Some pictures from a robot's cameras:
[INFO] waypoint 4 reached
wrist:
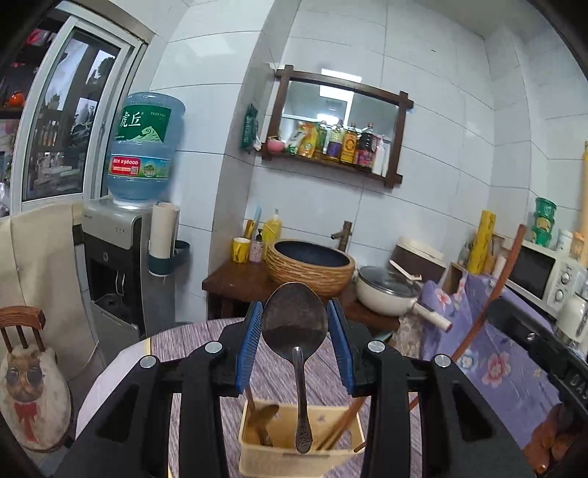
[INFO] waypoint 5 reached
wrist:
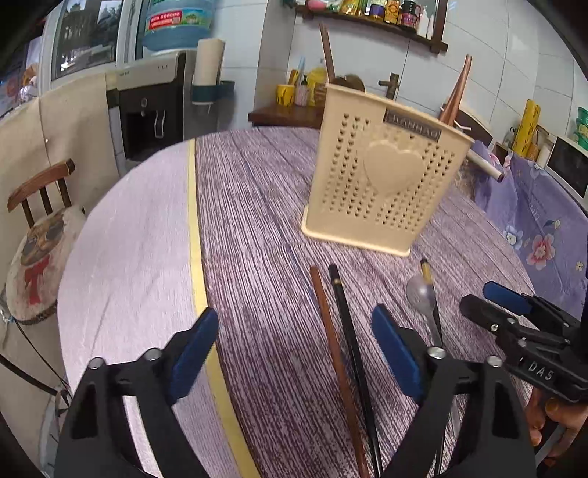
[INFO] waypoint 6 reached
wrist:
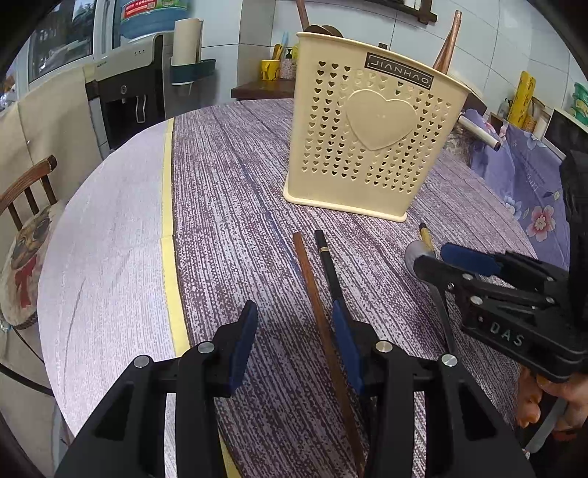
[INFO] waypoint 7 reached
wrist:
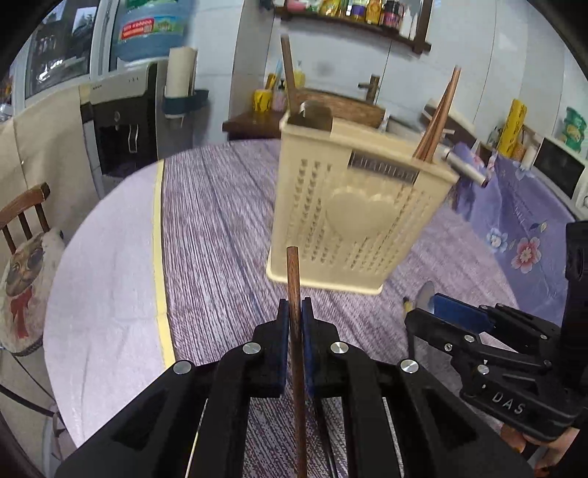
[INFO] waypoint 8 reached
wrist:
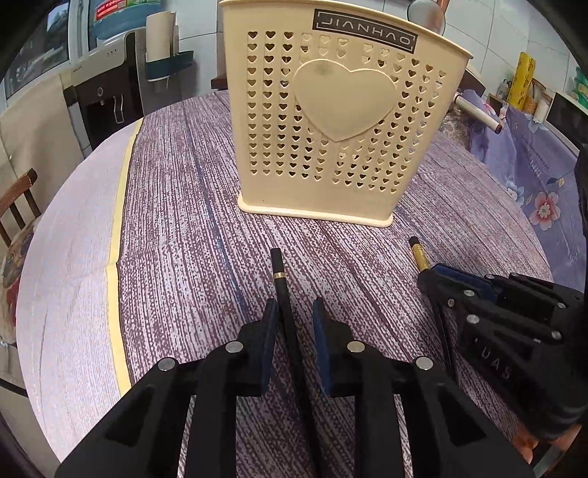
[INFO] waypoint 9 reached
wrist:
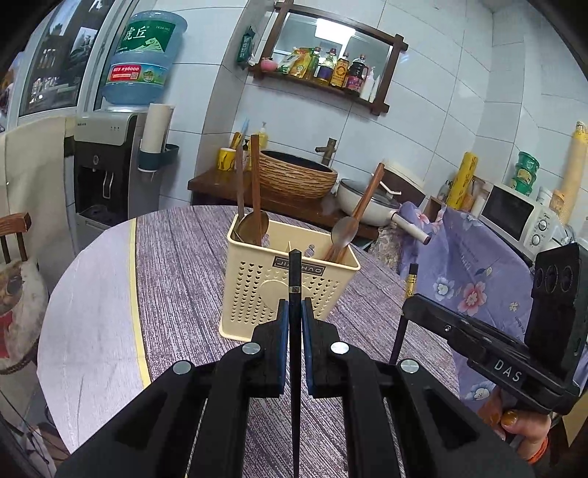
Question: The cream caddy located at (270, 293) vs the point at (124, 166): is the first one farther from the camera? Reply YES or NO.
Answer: NO.

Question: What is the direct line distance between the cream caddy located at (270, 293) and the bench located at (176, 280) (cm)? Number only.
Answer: 19.4

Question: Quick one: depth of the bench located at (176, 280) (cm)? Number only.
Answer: 33.5

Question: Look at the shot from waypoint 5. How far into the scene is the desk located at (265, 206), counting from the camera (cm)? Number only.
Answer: 27.0

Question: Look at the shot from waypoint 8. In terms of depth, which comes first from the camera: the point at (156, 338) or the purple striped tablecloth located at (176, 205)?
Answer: point at (156, 338)

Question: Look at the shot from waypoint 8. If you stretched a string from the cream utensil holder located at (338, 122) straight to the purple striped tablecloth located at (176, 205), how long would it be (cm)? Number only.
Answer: 14.7

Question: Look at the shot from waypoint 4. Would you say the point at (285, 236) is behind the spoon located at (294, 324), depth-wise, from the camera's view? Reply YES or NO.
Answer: YES.

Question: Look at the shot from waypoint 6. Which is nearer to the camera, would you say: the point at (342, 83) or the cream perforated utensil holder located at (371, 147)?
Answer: point at (342, 83)

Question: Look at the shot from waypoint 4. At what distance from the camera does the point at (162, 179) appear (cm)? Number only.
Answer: 68.3

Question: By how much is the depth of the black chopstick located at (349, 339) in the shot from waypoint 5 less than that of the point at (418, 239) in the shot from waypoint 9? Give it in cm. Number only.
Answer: 58.1

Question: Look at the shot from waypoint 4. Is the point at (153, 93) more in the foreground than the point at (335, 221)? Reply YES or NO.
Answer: YES.

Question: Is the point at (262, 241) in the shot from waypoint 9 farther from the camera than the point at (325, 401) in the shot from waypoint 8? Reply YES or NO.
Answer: YES.

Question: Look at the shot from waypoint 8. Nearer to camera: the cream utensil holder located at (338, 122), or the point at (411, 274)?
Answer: cream utensil holder located at (338, 122)

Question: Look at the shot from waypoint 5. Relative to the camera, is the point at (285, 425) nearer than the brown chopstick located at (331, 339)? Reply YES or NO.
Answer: YES.

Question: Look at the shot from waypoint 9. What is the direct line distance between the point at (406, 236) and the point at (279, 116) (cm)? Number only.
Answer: 87.0

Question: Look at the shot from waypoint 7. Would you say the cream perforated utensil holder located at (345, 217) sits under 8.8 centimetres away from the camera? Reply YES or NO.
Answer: NO.

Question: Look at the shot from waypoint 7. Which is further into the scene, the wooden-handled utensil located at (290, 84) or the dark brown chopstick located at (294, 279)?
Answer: wooden-handled utensil

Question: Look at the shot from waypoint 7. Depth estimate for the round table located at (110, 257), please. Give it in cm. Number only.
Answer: 20.5

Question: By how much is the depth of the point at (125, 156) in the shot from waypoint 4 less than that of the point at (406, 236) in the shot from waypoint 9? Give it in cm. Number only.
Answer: 30.4

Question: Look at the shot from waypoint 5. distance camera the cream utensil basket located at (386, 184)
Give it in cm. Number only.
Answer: 18.5

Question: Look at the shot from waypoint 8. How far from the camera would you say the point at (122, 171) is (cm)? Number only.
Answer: 20.1

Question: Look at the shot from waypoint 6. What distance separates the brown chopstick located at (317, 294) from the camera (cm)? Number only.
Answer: 14.8

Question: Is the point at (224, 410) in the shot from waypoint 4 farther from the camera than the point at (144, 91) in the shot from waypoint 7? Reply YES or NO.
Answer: NO.

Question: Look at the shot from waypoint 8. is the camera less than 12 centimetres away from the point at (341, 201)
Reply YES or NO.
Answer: NO.

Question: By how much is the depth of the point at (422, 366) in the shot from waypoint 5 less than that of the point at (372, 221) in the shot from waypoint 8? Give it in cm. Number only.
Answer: 11.6

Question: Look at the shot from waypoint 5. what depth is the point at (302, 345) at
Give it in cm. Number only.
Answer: 15.4

